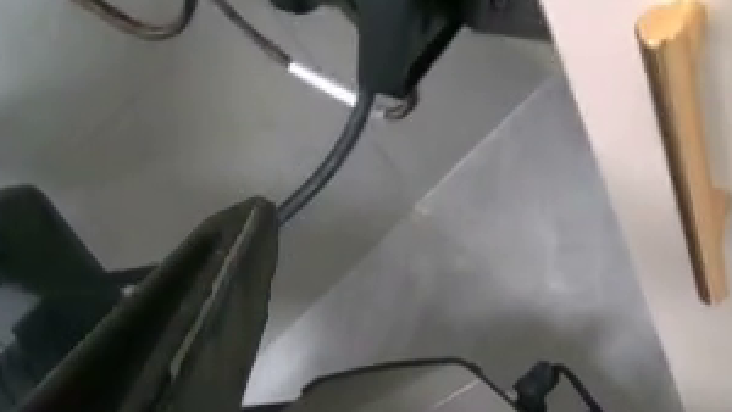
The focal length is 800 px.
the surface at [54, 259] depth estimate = 22.9in
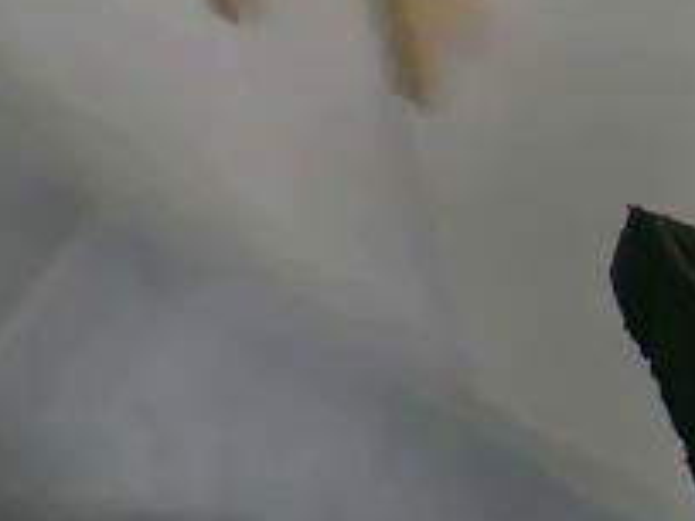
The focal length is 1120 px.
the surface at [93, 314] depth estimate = 39.6in
